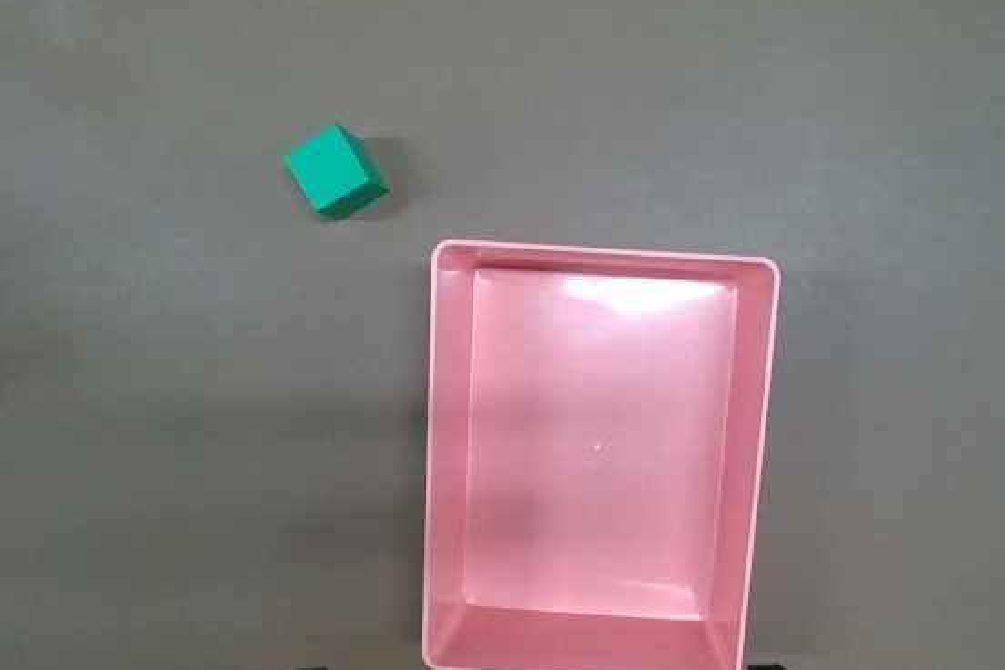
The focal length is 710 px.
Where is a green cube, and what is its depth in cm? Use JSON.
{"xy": [337, 175], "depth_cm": 53.8}
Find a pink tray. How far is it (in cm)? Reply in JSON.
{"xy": [601, 375], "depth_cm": 60.2}
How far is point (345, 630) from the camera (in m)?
0.644
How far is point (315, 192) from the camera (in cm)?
54.2
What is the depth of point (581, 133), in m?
0.575
